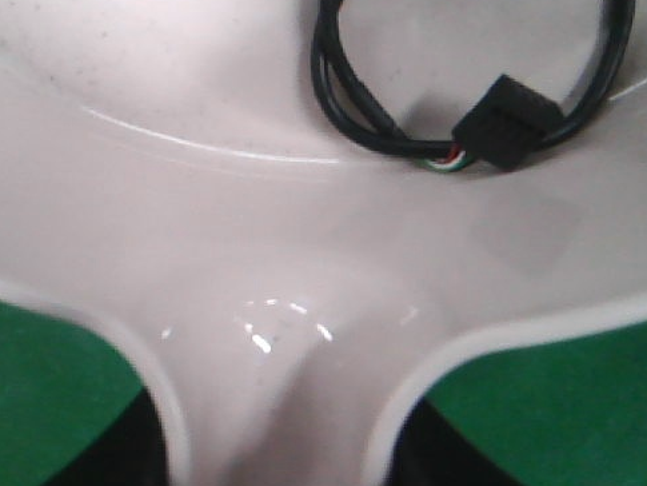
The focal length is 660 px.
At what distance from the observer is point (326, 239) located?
0.134 meters

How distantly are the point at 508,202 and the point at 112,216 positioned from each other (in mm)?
79

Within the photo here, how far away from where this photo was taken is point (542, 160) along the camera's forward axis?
0.470 ft

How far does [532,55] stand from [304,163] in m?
0.056

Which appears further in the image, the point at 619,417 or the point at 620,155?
the point at 619,417

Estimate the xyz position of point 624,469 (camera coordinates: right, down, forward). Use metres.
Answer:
(0.089, 0.067, 0.206)

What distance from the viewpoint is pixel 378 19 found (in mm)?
153

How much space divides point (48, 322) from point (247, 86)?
104mm

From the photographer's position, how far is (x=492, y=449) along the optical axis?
20.6 cm

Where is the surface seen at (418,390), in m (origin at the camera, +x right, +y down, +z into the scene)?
(0.013, 0.020, 0.090)

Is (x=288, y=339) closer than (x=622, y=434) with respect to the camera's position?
Yes

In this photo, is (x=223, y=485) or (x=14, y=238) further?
(x=14, y=238)

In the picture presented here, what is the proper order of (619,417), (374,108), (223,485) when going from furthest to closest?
1. (619,417)
2. (374,108)
3. (223,485)

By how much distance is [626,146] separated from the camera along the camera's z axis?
0.134 metres

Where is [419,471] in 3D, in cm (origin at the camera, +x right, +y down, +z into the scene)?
(1.1, 2.7, 7.9)

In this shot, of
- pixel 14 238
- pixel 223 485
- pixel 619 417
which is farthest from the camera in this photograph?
pixel 619 417

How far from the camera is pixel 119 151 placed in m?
0.148

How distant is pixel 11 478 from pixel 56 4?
167 millimetres

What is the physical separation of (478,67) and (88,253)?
95mm

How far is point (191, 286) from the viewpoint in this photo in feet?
0.400

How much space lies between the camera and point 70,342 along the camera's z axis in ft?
0.670

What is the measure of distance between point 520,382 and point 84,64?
0.147 metres

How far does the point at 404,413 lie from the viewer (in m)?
0.090
